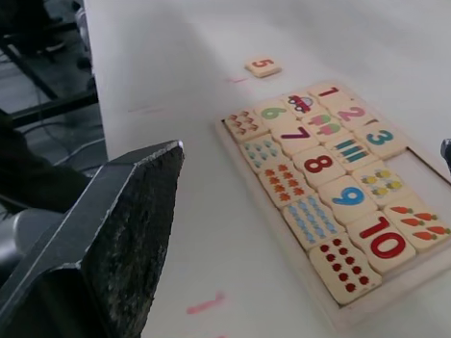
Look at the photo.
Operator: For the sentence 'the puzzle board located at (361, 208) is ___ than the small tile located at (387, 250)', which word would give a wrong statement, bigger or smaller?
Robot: smaller
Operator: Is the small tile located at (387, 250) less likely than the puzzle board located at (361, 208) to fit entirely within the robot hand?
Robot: no
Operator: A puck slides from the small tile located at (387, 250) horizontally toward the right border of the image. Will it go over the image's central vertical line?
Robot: no
